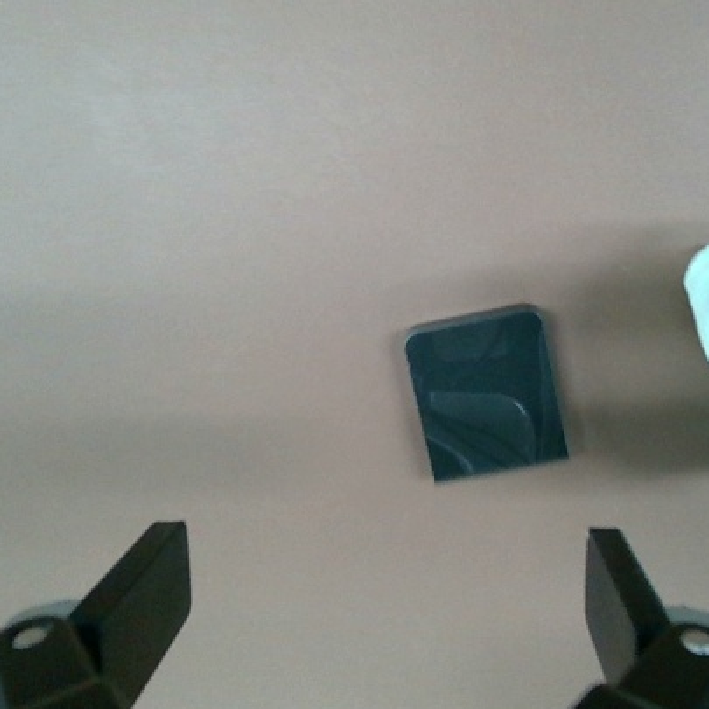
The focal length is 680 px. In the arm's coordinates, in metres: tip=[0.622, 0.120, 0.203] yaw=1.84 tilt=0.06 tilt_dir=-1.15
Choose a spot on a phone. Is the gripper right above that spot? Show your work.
Phone: at (485, 393)
Going straight down, the gripper lands at: (434, 366)
Error right in the image ≈ 0.027 m
Error up in the image ≈ -0.015 m
Image right, in the arm's axes = (cos(yaw), sin(yaw)) = (cos(1.84), sin(1.84)) = (-0.266, 0.964)
Image up, in the arm's axes = (-sin(yaw), cos(yaw)) = (-0.964, -0.266)
Move = error right × image right + error up × image up = 0.027 × (-0.266, 0.964) + (-0.015) × (-0.964, -0.266) = (0.007, 0.030) m
New position = tip + move = (0.622, 0.120) + (0.007, 0.030) = (0.629, 0.150) m
Distance to move = √(0.007² + 0.030²) = 0.031 m
Lined up (within 0.02 m)? 0.031 ≥ 0.02, so no
